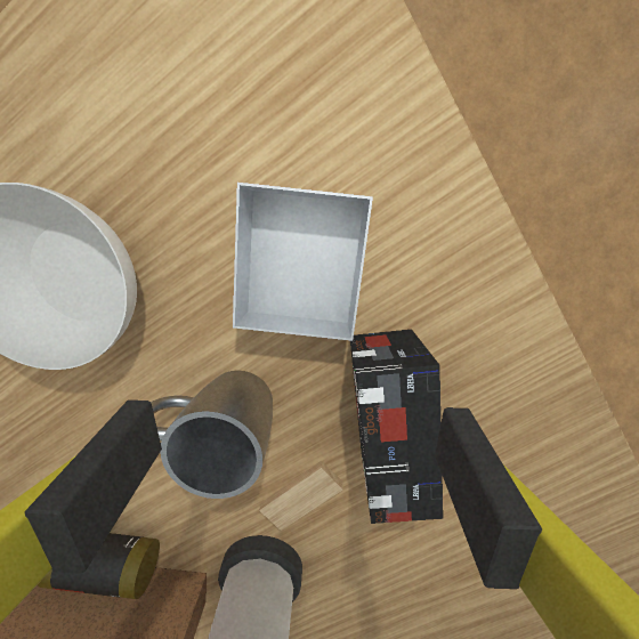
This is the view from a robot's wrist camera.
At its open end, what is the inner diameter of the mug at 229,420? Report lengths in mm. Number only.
65
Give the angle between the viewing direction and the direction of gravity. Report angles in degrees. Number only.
16
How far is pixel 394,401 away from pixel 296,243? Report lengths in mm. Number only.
145
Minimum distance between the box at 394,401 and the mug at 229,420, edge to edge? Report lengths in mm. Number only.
72
